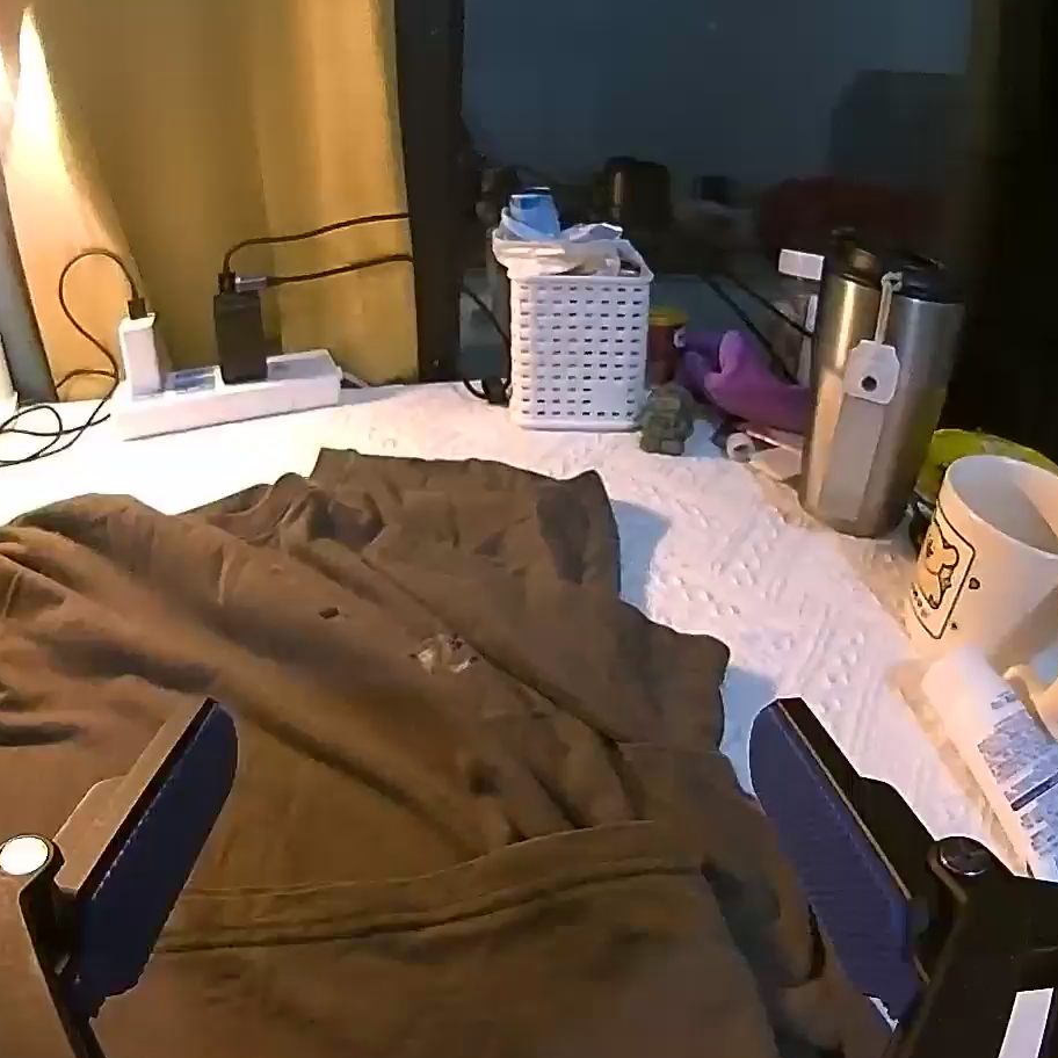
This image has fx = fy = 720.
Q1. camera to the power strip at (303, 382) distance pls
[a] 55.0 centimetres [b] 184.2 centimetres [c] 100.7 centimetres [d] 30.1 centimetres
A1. [a]

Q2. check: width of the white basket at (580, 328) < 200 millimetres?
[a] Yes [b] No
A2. [a]

